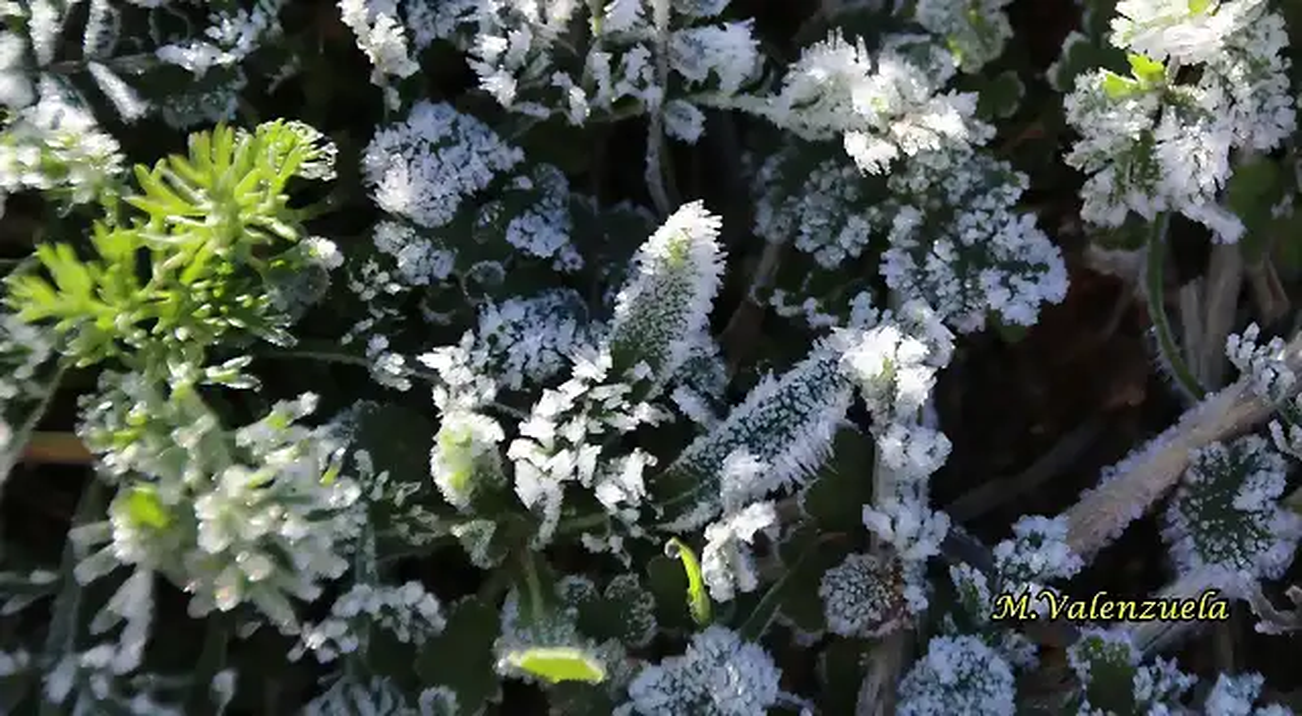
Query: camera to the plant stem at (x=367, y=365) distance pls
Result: 217 mm
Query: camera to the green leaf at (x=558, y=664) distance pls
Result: 199 mm
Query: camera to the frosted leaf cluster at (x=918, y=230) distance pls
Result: 224 mm
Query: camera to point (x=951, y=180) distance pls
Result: 224 mm
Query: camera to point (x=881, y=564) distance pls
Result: 216 mm
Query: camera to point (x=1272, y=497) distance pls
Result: 221 mm
